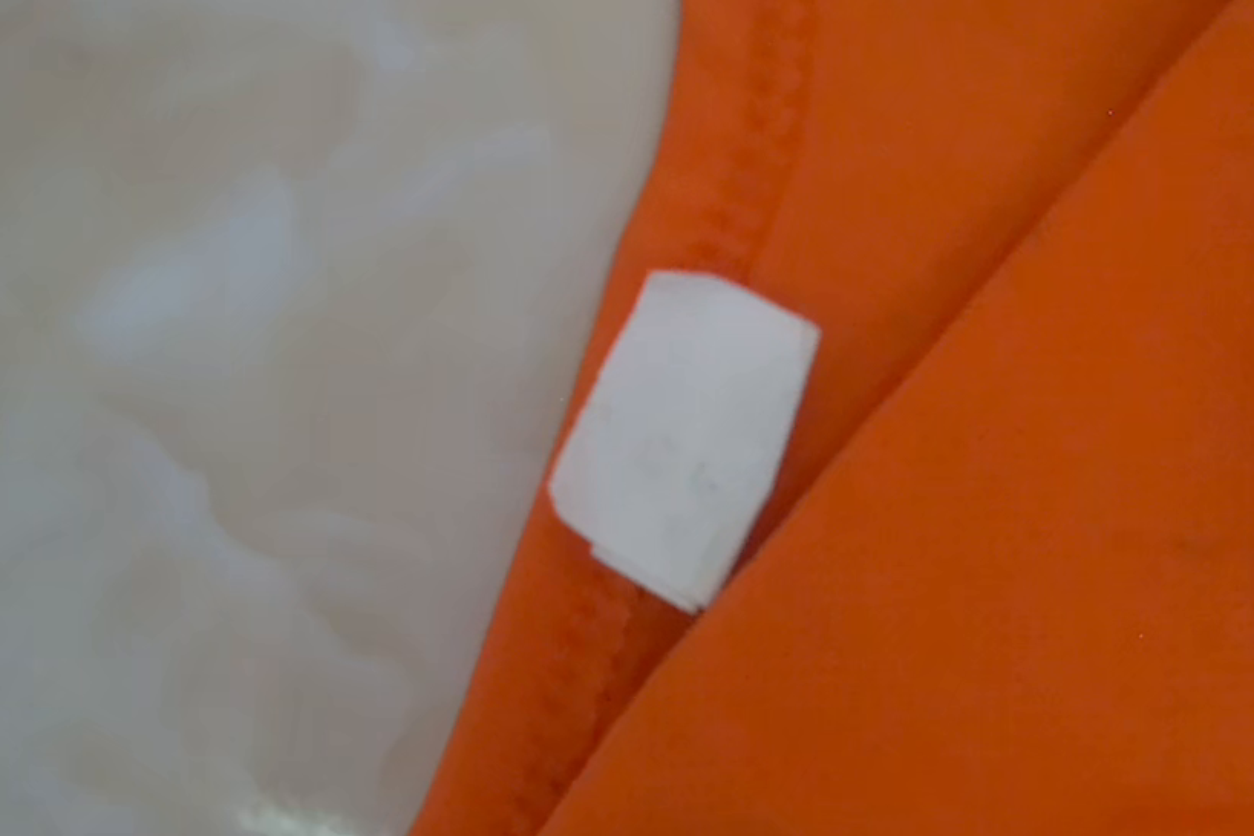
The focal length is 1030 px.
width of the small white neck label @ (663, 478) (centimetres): 1.9
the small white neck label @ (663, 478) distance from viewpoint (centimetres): 9.5
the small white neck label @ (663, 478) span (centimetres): 2.7
